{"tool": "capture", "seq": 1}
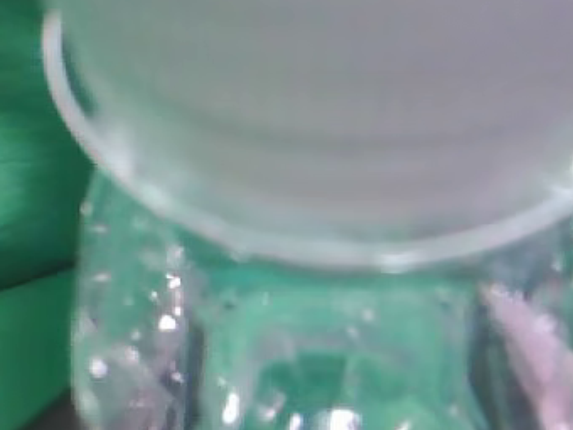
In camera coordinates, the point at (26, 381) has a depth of 23.5 in.
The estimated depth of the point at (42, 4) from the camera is 22.3 in.
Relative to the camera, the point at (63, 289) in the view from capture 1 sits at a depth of 26.4 in.
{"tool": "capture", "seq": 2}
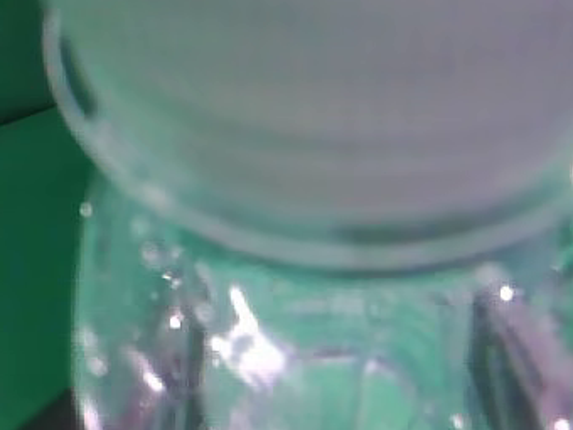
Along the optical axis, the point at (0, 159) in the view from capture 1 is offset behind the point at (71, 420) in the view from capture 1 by 20.8 in.
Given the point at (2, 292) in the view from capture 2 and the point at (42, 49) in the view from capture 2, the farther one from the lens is the point at (42, 49) in the view from capture 2.
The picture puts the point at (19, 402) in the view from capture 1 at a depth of 22.9 in.
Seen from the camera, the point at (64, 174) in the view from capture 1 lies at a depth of 25.2 in.
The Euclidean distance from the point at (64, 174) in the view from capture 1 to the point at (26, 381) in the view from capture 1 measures 5.9 in.
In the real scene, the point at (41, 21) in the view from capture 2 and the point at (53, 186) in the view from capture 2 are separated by 4.9 in, point to point.
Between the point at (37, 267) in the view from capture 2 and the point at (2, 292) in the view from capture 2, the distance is 1.0 in.
